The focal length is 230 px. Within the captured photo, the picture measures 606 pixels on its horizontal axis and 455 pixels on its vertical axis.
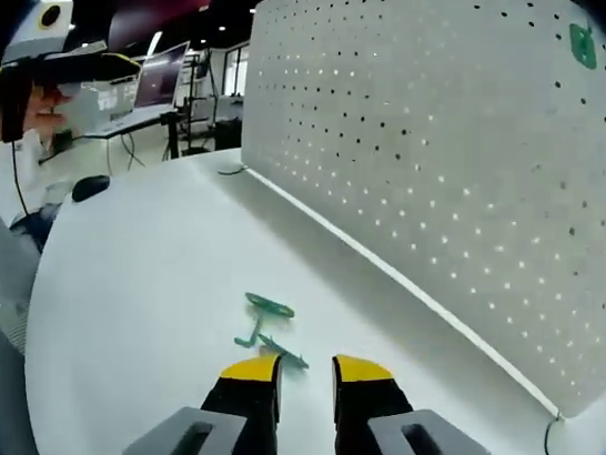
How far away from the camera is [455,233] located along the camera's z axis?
7.17 inches

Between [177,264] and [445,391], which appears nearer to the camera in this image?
[445,391]

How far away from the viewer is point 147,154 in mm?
2894

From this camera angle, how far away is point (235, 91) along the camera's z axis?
190.82 inches

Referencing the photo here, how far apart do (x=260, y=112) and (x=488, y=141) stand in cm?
35.6

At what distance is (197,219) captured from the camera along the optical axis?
304 millimetres

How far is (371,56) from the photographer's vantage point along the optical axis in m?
0.192

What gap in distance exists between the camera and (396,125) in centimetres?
20.2

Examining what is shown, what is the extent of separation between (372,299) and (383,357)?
67mm

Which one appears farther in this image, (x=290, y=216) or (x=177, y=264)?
(x=290, y=216)

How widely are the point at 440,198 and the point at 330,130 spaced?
154 millimetres

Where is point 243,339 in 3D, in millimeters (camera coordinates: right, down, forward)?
(-48, 88, 168)

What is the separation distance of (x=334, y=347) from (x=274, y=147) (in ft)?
1.035

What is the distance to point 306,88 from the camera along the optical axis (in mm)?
278

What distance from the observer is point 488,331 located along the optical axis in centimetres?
16.2

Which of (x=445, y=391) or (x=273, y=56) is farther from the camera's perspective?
(x=273, y=56)

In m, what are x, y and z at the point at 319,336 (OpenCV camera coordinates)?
(0.013, 0.090, 0.178)

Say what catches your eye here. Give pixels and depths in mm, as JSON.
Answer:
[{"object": "white table", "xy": [148, 306], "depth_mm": 174}]
